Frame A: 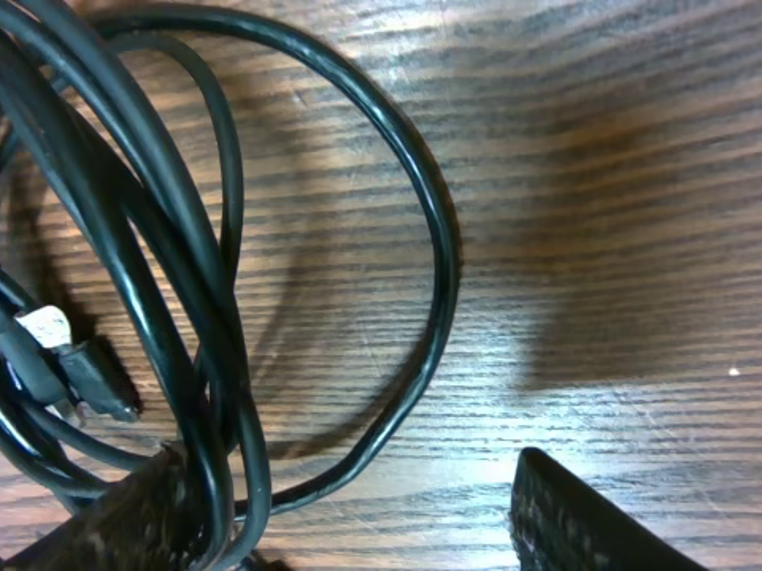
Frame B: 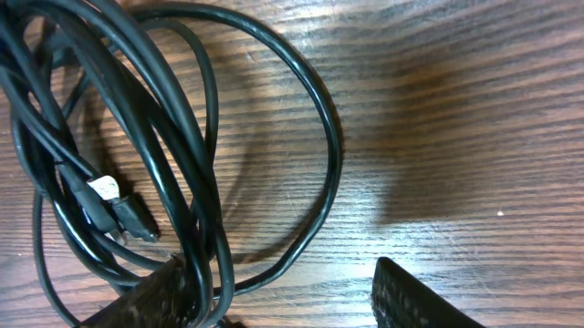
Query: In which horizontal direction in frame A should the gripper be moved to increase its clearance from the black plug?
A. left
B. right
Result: B
